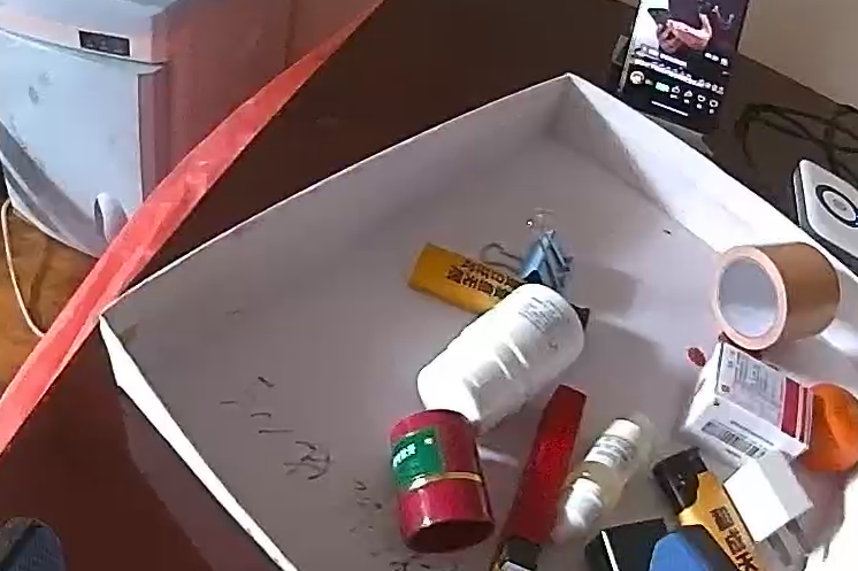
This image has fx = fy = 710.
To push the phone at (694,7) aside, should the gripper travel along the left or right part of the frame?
Right.
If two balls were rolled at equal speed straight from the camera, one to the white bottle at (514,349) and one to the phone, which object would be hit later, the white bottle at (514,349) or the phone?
The phone.
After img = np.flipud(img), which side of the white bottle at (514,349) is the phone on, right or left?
Right.
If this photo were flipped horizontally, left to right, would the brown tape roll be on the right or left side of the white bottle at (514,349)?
Left.
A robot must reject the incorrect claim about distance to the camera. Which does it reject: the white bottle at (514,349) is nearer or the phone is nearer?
The phone is nearer.
